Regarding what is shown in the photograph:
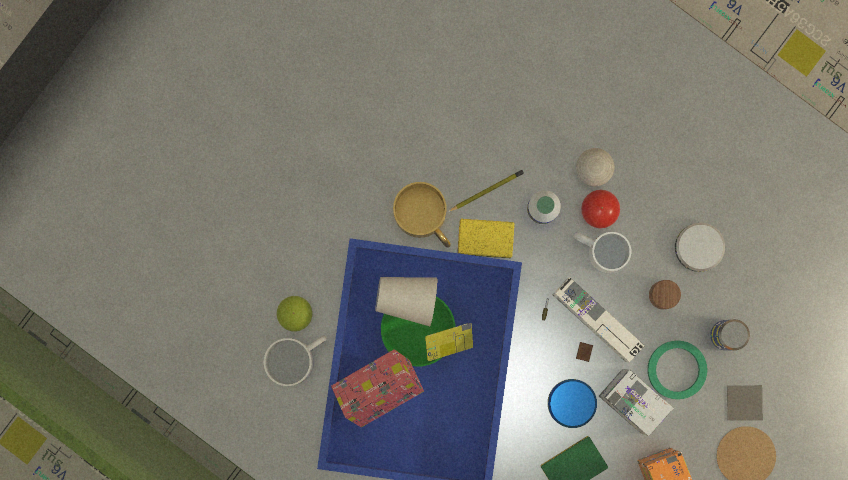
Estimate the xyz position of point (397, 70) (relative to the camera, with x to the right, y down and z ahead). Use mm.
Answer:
(-47, -298, 4422)

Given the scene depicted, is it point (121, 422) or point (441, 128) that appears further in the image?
point (121, 422)

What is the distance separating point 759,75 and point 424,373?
30.99 inches

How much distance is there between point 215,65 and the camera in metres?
4.422

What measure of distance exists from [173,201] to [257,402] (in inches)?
15.03

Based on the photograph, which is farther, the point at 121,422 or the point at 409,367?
the point at 121,422

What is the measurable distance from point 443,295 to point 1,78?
859 millimetres

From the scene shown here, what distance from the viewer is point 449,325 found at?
4384 millimetres

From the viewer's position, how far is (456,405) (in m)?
4.393

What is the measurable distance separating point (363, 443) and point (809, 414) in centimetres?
78.0

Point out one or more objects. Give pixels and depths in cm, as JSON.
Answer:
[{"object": "cylinder", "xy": [664, 294], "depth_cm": 434.6}, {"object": "cup", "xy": [407, 298], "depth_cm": 429.6}]

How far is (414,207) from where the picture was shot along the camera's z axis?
440.7 centimetres

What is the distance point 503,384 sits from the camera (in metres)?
4.323

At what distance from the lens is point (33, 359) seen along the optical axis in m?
4.827

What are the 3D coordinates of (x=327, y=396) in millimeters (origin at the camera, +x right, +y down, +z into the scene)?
(-166, 269, 4322)

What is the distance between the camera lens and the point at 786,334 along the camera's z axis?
440.1 cm

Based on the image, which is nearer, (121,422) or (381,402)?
(381,402)

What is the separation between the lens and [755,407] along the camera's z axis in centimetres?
439.1
